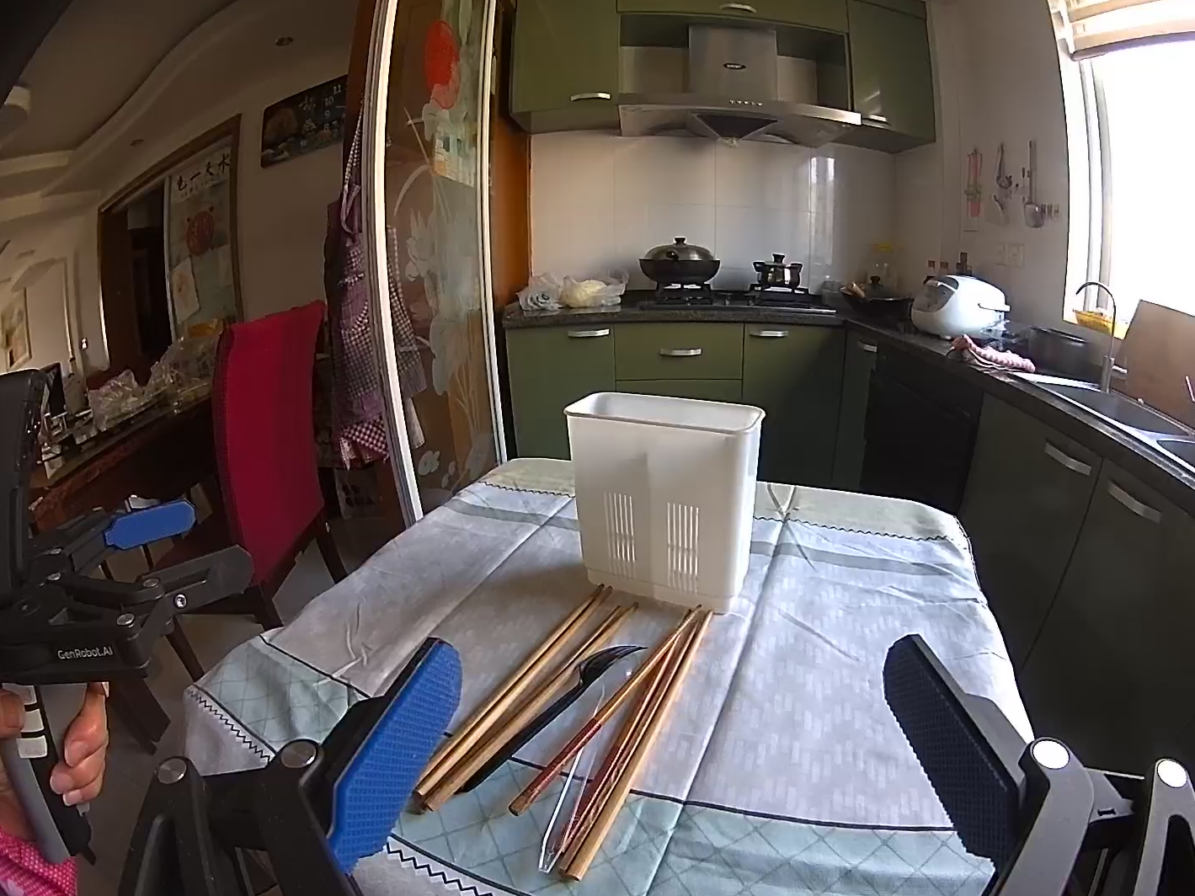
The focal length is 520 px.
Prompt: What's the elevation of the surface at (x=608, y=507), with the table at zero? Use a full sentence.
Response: Measured up from the table, the surface at (x=608, y=507) is at 0.082 meters.

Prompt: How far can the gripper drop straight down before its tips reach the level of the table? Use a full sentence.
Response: The tool tip's height over the table is 0.175 meters.

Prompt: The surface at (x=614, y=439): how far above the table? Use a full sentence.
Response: Measured up from the table, the surface at (x=614, y=439) is at 0.140 meters.

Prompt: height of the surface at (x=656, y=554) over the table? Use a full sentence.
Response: The surface at (x=656, y=554) is 0.047 meters above the table.

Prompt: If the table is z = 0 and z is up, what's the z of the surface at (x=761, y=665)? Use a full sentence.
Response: The surface at (x=761, y=665) is 0.000 meters above the table.

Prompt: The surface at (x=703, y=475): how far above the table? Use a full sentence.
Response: The surface at (x=703, y=475) is 0.121 meters above the table.

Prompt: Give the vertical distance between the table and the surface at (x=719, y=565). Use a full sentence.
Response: Measured up from the table, the surface at (x=719, y=565) is at 0.049 meters.

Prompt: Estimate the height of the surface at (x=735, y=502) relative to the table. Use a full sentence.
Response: Relative to the table, the height of the surface at (x=735, y=502) is 0.104 meters.

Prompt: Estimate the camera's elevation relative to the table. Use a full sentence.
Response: The lens's height over the table is 0.266 meters.

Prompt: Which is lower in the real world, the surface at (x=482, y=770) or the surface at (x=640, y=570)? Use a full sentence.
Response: Of the surface at (x=482, y=770) and the surface at (x=640, y=570), the surface at (x=482, y=770) is lower.

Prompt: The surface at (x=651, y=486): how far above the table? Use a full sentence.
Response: Measured up from the table, the surface at (x=651, y=486) is at 0.107 meters.

